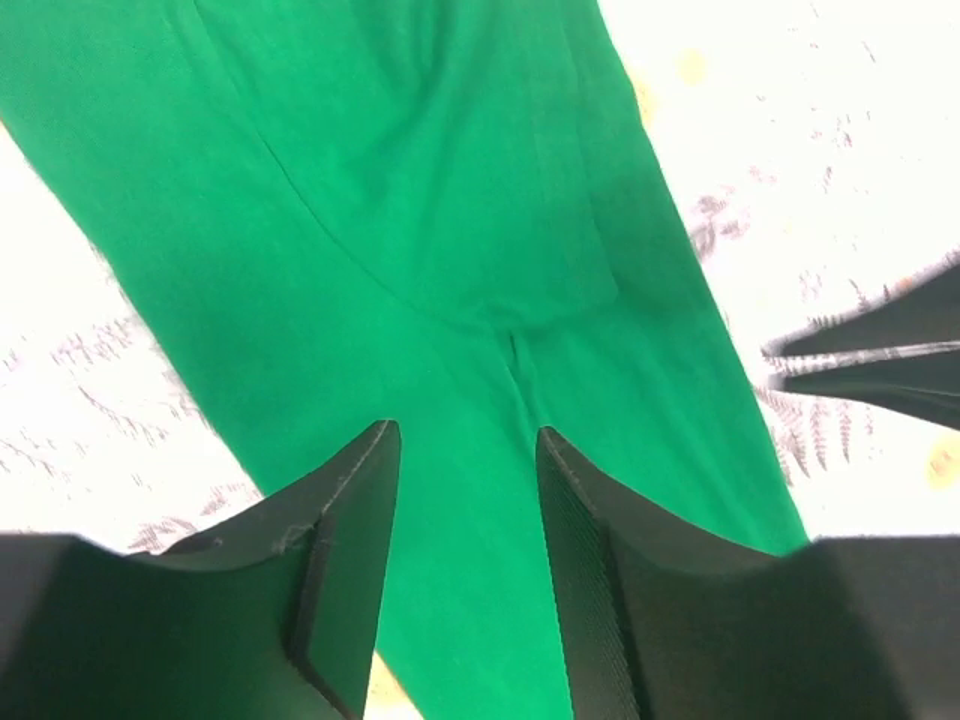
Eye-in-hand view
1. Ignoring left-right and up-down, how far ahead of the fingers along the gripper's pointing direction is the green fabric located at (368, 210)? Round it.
around 11 cm
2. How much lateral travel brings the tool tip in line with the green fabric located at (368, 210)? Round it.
4 cm left
